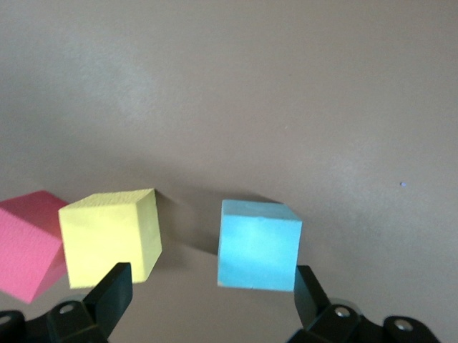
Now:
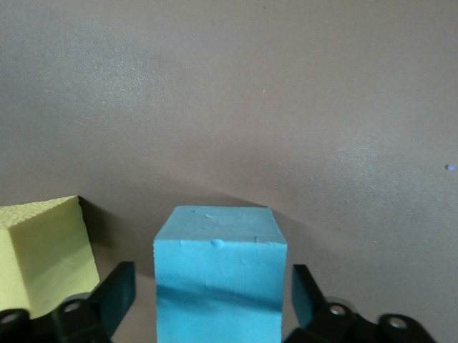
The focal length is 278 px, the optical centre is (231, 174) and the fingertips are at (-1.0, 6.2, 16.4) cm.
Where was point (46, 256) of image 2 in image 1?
[145, 225]
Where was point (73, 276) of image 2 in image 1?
[153, 242]
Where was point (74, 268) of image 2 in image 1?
[153, 237]
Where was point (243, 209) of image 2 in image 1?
[268, 204]
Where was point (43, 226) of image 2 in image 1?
[144, 205]
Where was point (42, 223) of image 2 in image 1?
[144, 203]
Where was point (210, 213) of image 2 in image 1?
[248, 204]
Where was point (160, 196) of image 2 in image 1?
[211, 192]
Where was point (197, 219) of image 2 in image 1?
[241, 207]
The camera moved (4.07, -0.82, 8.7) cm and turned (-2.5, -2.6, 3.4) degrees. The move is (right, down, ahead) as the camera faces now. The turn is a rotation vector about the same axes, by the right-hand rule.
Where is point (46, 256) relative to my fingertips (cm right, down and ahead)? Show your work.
Match in image 1: (145, 225)
Lens distortion: small
Without the rotation = (145, 225) rotated by (2.5, 2.6, -3.4) degrees = (162, 217)
Parallax in x = 162 - 46 = 116 px
Pixels from centre = 162 - 231 = -69 px
Depth = (focal length · move right - pixels from centre · move ahead) / parallax = (278 · 4.07 - (-69) · 8.7) / 116 = (1131.46 - (-600.3)) / 116 = 1731.76 / 116 = 14.9 cm
Right of the camera = (x - centre x) · depth / focal length = (46 - 231) · 14.9 / 278 = -9.9 cm
Down from the camera = (y - centre y) · depth / focal length = (256 - 174) · 14.9 / 278 = 4.4 cm
Offset = (right, down, depth) - fingertips = (-9.9, 4.4, 14.9) - (-1.0, 6.2, 16.4) = (-8.9, -1.8, -1.5) cm
If I closed now, would that point be between the fingertips? no
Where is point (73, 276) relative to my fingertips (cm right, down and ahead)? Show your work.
Match in image 1: (153, 242)
Lens distortion: small
Without the rotation = (153, 242) rotated by (2.5, 2.6, -3.4) degrees = (171, 233)
Parallax in x = 171 - 73 = 98 px
Pixels from centre = 171 - 231 = -60 px
Depth = (focal length · move right - pixels from centre · move ahead) / parallax = (278 · 4.07 - (-60) · 8.7) / 98 = (1131.46 - (-522)) / 98 = 1653.46 / 98 = 16.9 cm
Right of the camera = (x - centre x) · depth / focal length = (73 - 231) · 16.9 / 278 = -9.6 cm
Down from the camera = (y - centre y) · depth / focal length = (276 - 174) · 16.9 / 278 = 6.2 cm
Offset = (right, down, depth) - fingertips = (-9.6, 6.2, 16.9) - (-1.0, 6.2, 16.4) = (-8.6, 0.0, 0.5) cm
If I closed now, would that point be between the fingertips? no
